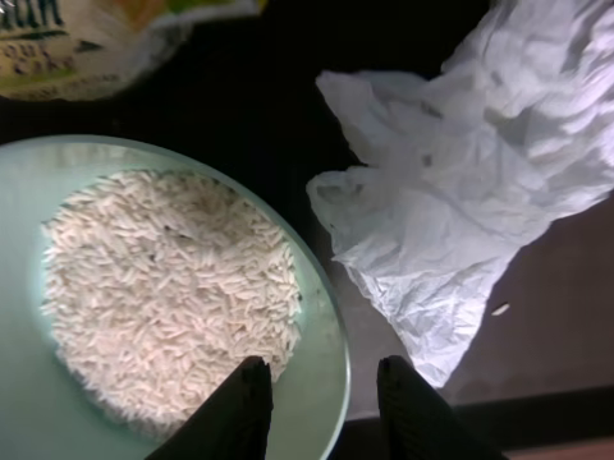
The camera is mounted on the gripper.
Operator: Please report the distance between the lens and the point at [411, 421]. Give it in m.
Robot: around 0.071 metres
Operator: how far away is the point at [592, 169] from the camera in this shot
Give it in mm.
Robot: around 112 millimetres
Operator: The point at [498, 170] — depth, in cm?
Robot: around 10.6 centimetres
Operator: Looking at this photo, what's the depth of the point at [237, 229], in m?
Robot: around 0.133 metres
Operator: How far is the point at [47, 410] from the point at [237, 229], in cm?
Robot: around 8.9 centimetres
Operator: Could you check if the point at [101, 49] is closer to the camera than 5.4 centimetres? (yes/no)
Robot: no
